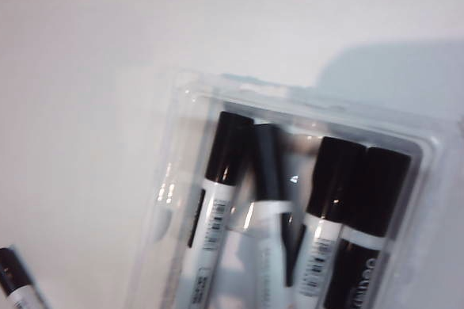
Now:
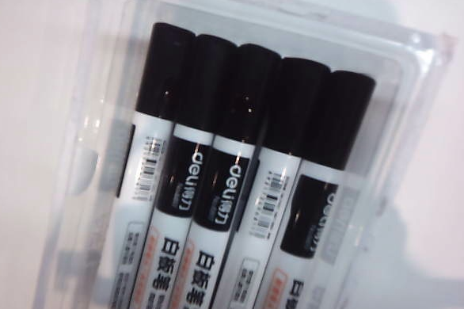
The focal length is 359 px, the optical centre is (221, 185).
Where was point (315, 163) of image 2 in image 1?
[355, 229]
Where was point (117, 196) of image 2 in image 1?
[189, 247]
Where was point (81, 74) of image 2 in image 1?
[169, 146]
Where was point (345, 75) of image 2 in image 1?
[383, 155]
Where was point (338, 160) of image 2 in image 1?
[377, 228]
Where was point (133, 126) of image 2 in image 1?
[203, 190]
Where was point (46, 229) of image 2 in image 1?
[135, 267]
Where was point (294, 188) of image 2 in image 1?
[336, 252]
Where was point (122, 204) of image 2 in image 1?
[193, 253]
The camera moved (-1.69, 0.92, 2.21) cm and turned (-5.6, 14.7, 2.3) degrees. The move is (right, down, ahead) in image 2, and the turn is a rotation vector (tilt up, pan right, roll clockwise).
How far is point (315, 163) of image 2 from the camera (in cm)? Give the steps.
Same point in image 1: (355, 229)
Lens distortion: small
Corrected for the turn = (355, 229) rotated by (5.6, -14.7, -2.3) degrees = (258, 189)
Disparity in x = 258 − 315 = -57 px
Pixels from centre = 258 − 221 = 37 px
Depth = (focal length × move right − pixels from centre × move ahead) ÷ disparity = (359 × (-1.69) − 37 × 2.21) ÷ (-57) = (-606.71 − 81.77) ÷ (-57) = -688.48 ÷ (-57) = 12.1 cm
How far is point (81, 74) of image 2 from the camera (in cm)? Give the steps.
Same point in image 1: (169, 146)
Lens distortion: small
Corrected for the turn = (169, 146) rotated by (5.6, -14.7, -2.3) degrees = (65, 110)
Disparity in y = 110 − 74 = 36 px
Pixels from centre = 110 − 185 = -75 px
Depth = (focal length × move down − pixels from centre × move ahead) ÷ disparity = (359 × 0.92 − (-75) × 2.21) ÷ 36 = (330.28 − (-165.75)) ÷ 36 = 496.03 ÷ 36 = 13.8 cm
